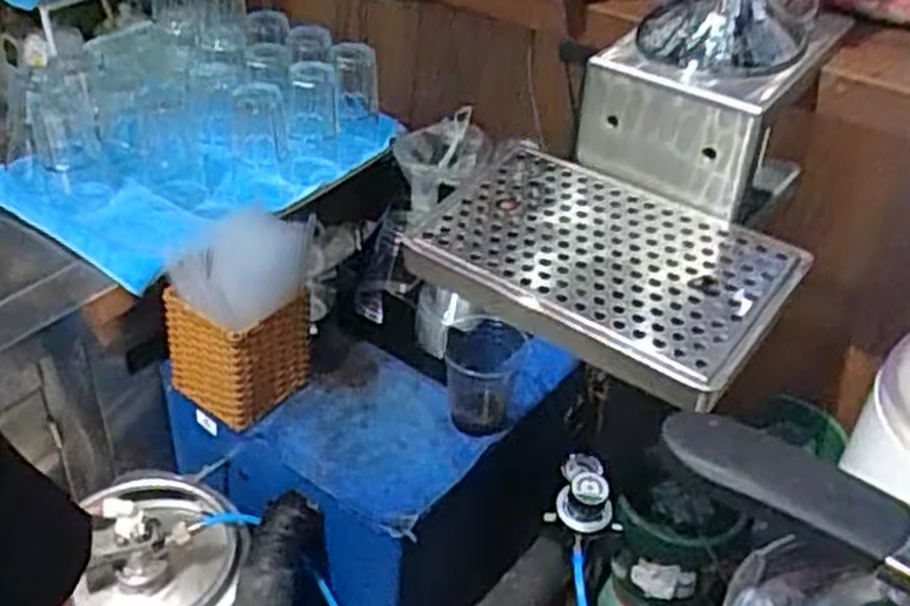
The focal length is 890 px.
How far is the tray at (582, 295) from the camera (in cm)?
61.7
